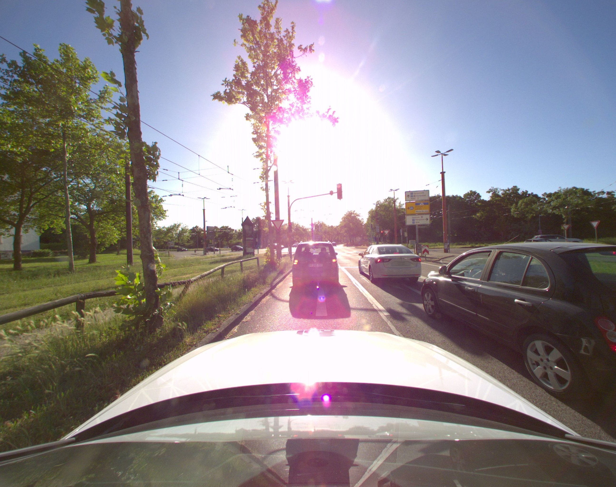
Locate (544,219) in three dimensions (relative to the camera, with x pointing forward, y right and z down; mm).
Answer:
(56115, 56539, -5419)

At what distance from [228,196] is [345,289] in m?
18.4

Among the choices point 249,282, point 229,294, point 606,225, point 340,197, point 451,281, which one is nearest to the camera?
point 451,281

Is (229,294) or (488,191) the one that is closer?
(229,294)

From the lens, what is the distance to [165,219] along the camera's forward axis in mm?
31379

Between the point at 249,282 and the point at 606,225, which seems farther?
the point at 606,225

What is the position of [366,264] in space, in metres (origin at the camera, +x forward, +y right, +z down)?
(9.83, 2.31, 0.92)

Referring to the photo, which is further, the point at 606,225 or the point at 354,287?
the point at 606,225

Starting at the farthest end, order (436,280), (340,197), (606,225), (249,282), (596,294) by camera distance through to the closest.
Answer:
(606,225)
(340,197)
(249,282)
(436,280)
(596,294)

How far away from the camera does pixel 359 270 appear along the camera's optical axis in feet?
39.9

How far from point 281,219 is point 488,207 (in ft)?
226

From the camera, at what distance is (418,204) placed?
22067 mm

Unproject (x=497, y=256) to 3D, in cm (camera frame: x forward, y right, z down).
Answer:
(323, 260, 20)

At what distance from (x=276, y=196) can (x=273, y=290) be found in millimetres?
8469

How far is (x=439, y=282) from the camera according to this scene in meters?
4.42

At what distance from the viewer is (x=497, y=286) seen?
3.03 metres

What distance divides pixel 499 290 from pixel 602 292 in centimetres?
88

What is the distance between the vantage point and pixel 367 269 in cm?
962

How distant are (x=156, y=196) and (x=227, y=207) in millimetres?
13625

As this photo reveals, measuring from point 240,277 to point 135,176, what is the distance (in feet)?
16.3

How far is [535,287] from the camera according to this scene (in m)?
2.54

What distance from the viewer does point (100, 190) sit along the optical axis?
26446 mm

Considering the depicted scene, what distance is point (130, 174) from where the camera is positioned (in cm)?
371
